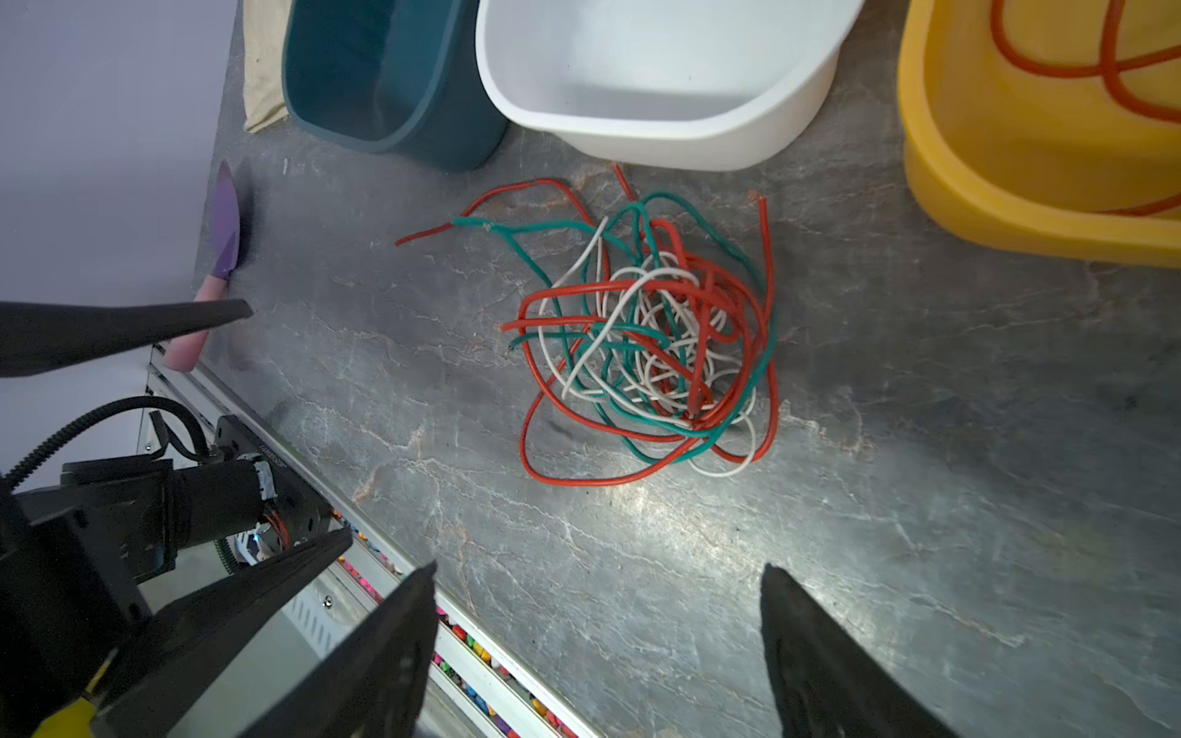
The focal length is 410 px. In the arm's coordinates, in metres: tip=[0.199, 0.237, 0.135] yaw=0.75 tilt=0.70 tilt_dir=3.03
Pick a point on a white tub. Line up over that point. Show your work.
White tub: pixel (666, 83)
Where the gripper would land: (714, 471)
Offset right in the image ≈ -0.021 m
Offset up in the image ≈ 0.187 m
Image right, in the arm's axes = (cos(yaw), sin(yaw)) = (cos(0.75), sin(0.75)) = (0.732, 0.682)
Image up, in the arm's axes = (-sin(yaw), cos(yaw)) = (-0.682, 0.732)
Move = offset right × image right + offset up × image up = -0.021 × (0.732, 0.682) + 0.187 × (-0.682, 0.732) = (-0.143, 0.123) m
New position = tip + move = (0.199, 0.237) + (-0.143, 0.123) = (0.056, 0.360) m
Length of the move = √((-0.143)² + 0.123²) = 0.189 m
Lined up to begin with (within 0.02 m)? 0.189 ≥ 0.02, so no
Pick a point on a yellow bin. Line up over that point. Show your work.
Yellow bin: pixel (1031, 155)
Where the gripper would land: (714, 471)
Offset right in the image ≈ 0.117 m
Offset up in the image ≈ 0.119 m
Image right, in the arm's axes = (cos(yaw), sin(yaw)) = (cos(0.75), sin(0.75)) = (0.732, 0.682)
Image up, in the arm's axes = (-sin(yaw), cos(yaw)) = (-0.682, 0.732)
Move = offset right × image right + offset up × image up = 0.117 × (0.732, 0.682) + 0.119 × (-0.682, 0.732) = (0.004, 0.167) m
New position = tip + move = (0.199, 0.237) + (0.004, 0.167) = (0.203, 0.404) m
Length of the move = √(0.004² + 0.167²) = 0.167 m
Lined up to begin with (within 0.02 m)? 0.167 ≥ 0.02, so no
